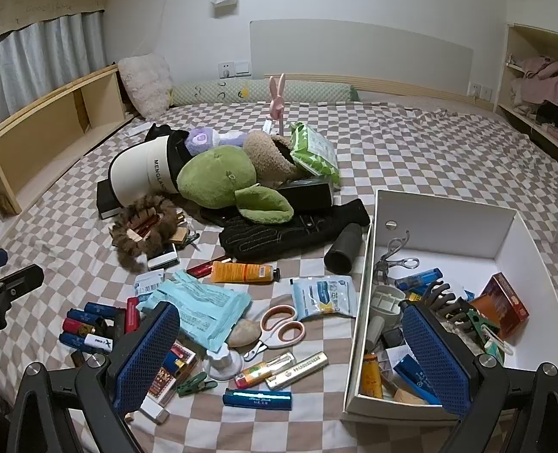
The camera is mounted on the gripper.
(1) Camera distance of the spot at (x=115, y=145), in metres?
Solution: 0.862 metres.
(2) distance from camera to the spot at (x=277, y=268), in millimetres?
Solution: 409 millimetres.
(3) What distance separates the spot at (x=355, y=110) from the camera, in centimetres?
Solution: 100.6 centimetres.
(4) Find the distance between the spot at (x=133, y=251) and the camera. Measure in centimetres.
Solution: 41.5 centimetres.
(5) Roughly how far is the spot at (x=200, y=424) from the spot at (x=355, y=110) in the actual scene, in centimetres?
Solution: 113.3 centimetres.
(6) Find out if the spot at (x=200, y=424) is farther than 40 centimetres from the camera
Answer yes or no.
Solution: No.
